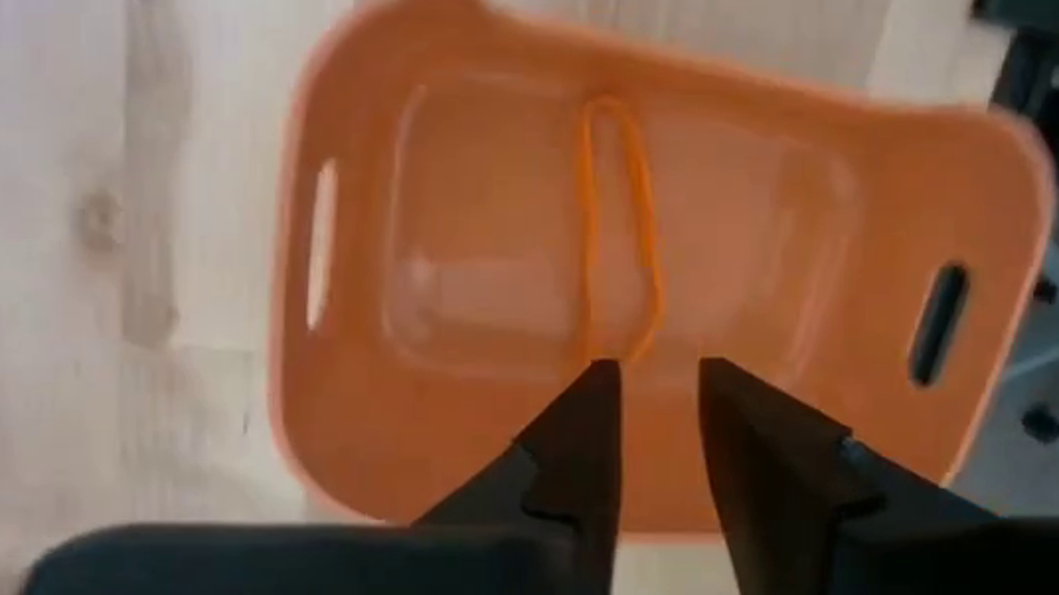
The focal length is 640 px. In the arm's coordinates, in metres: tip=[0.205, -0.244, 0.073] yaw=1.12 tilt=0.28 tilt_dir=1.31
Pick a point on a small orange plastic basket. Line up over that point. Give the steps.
Small orange plastic basket: at (615, 198)
Spot straight below the gripper: (560, 275)
Error right in the picture ≈ 0.015 m
Error up in the picture ≈ 0.021 m
Picture right, in the arm's axes = (cos(yaw), sin(yaw)) = (cos(1.12), sin(1.12)) = (0.436, 0.900)
Picture up, in the arm's axes = (-sin(yaw), cos(yaw)) = (-0.900, 0.436)
Move = error right * picture right + error up * picture up = 0.015 * (0.436, 0.900) + 0.021 * (-0.900, 0.436) = (-0.012, 0.023) m
New position = tip + move = (0.205, -0.244) + (-0.012, 0.023) = (0.193, -0.221) m
Length of the move = sqrt((-0.012)^2 + 0.023^2) = 0.026 m
Lined up to begin with (within 0.02 m)? 0.026 >= 0.02, so no
